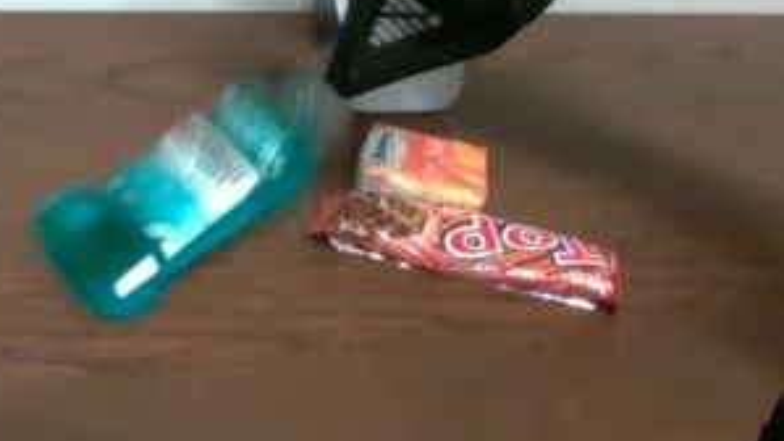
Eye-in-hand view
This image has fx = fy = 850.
> Suppose a light puff of air blows the teal packet near (x=132, y=227) slightly toward the camera's left. Do the teal packet near (x=132, y=227) and the small orange packet near (x=423, y=166) end up closer together or further apart?
further apart
> Which way should the wrist shift in the image, right or left, to go from hovering above the red-orange candy wrapper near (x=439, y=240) to hovering above the teal packet near (x=132, y=227)?
left
